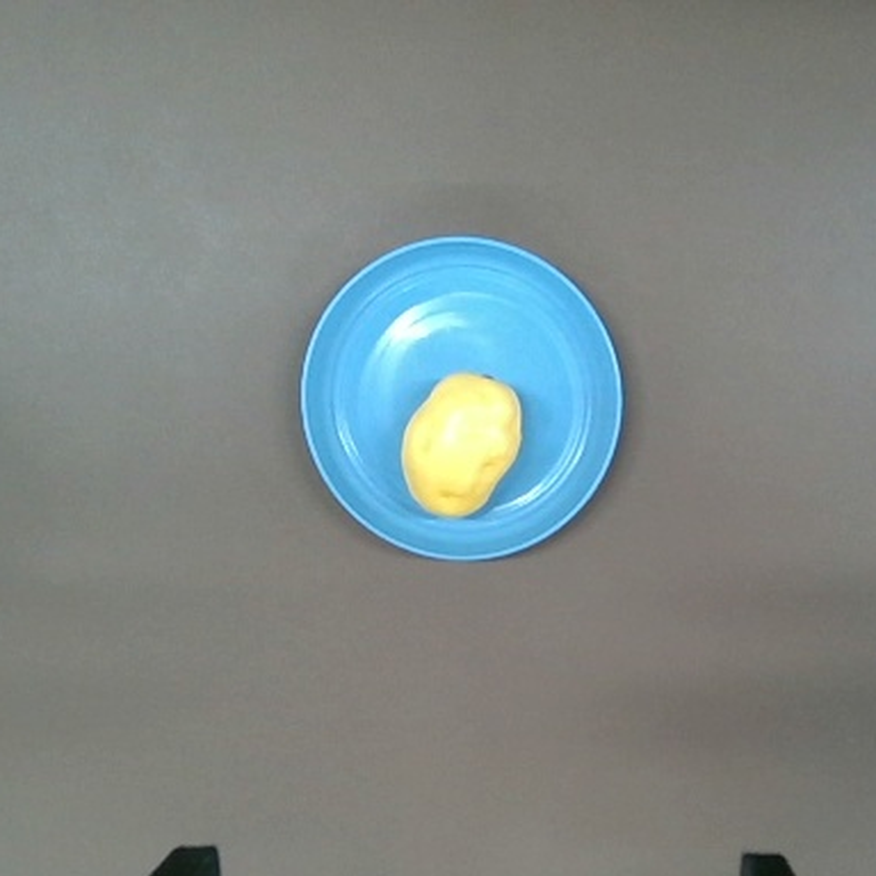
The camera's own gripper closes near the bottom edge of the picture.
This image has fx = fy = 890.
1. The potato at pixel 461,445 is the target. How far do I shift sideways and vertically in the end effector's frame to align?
left by 3.6 centimeters, then up by 8.0 centimeters
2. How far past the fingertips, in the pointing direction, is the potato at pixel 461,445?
38.1 centimeters
